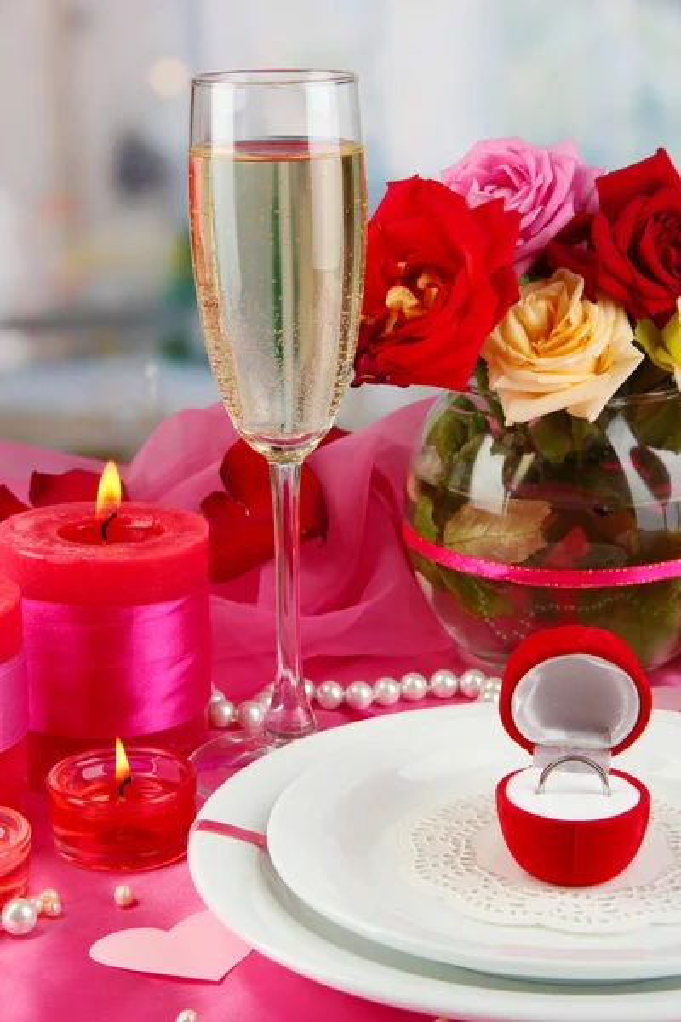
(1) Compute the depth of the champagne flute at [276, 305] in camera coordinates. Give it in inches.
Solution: 33.4
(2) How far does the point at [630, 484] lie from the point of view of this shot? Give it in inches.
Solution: 35.9
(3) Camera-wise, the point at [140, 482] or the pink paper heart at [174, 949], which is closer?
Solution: pink paper heart at [174, 949]
